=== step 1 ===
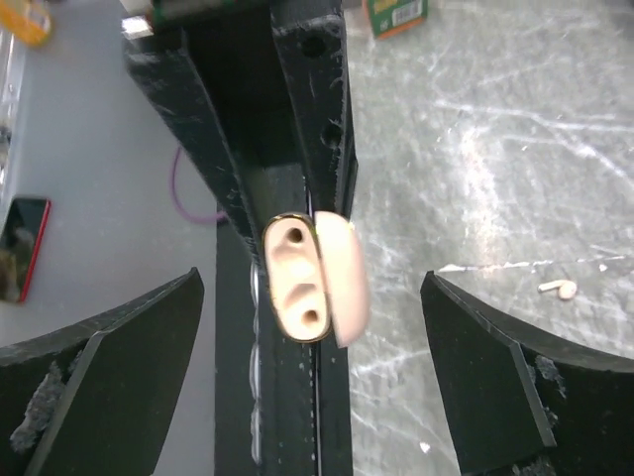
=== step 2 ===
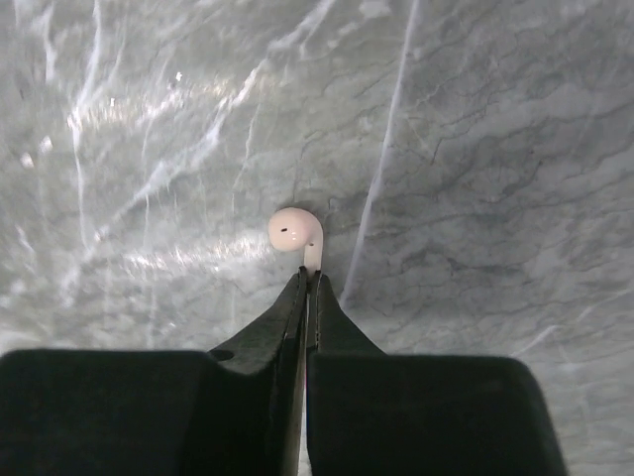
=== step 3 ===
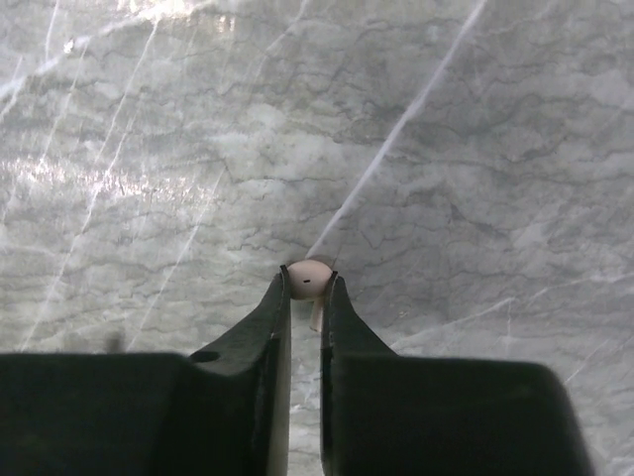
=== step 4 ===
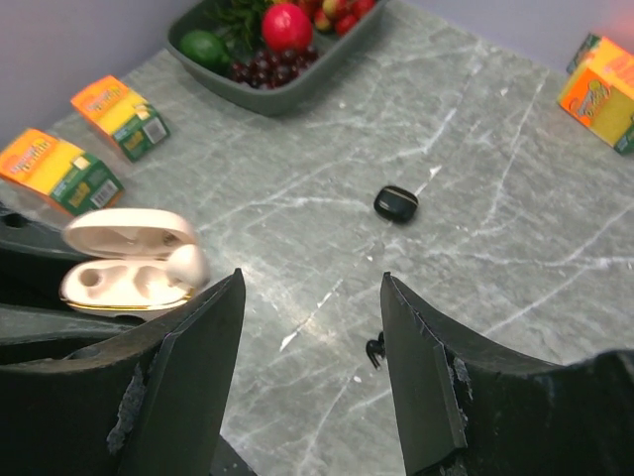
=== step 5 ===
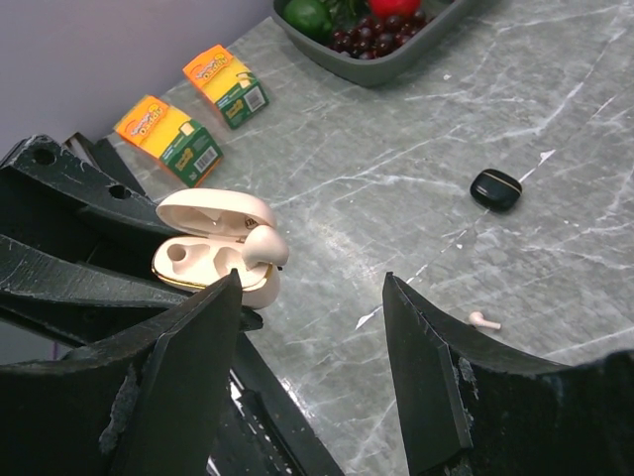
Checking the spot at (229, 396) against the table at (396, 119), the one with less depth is the spot at (229, 396).
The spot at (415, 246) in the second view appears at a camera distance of 5.7 inches.
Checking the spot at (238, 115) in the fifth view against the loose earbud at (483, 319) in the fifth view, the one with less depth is the loose earbud at (483, 319) in the fifth view.
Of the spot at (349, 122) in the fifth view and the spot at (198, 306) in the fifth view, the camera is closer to the spot at (198, 306) in the fifth view.
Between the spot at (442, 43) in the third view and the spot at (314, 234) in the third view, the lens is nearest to the spot at (442, 43) in the third view.
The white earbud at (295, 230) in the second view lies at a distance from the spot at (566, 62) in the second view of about 4.0 inches.
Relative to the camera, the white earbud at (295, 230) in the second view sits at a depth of 5.5 inches.
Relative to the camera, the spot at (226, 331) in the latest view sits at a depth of 5.0 inches.
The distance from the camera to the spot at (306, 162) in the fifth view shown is 21.2 inches.
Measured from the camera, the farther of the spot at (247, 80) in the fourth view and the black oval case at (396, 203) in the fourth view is the spot at (247, 80) in the fourth view.
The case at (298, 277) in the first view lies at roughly 6.3 inches from the camera.
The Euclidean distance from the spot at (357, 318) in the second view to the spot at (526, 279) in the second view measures 2.6 inches.
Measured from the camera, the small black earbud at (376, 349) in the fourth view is 16.8 inches away.
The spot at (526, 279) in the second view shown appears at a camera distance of 5.8 inches.
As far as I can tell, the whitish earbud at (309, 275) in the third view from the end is 5.6 inches from the camera.
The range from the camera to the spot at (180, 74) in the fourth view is 25.2 inches.
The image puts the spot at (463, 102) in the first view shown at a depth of 17.6 inches.
